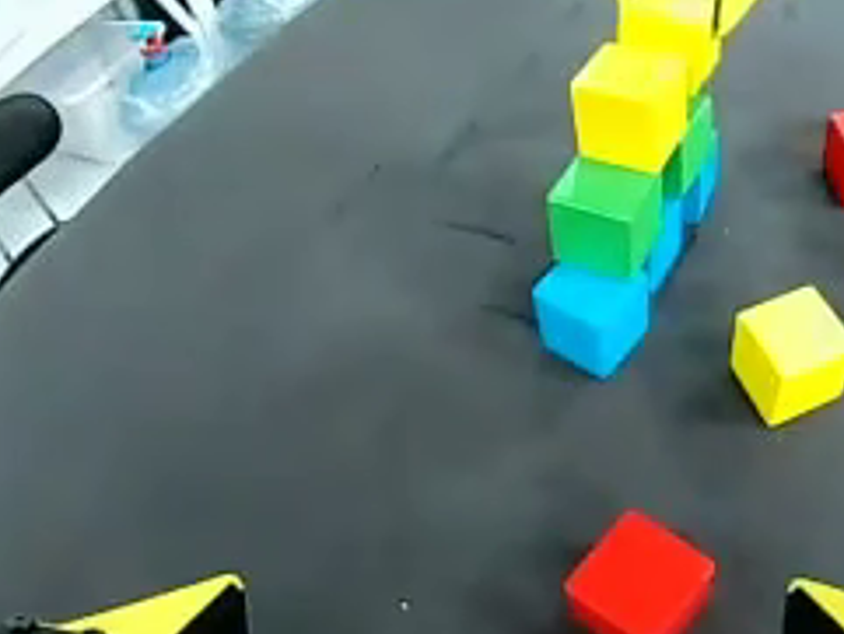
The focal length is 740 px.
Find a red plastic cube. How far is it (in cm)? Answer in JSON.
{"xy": [642, 583], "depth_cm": 18.7}
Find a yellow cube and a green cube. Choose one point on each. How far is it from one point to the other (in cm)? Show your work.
Yellow cube: pixel (793, 341), depth ≈ 22.7 cm
Green cube: pixel (604, 215), depth ≈ 23.6 cm
Difference across the image ≈ 7.4 cm
Depth difference = 23.6 − 22.7 = 0.9 cm
Total distance = √(difference across the image² + depth difference²) = √(7.4² + 0.9²) = 7.5 cm
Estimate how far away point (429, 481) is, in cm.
25.1
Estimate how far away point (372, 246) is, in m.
0.330
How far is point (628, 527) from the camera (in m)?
0.198
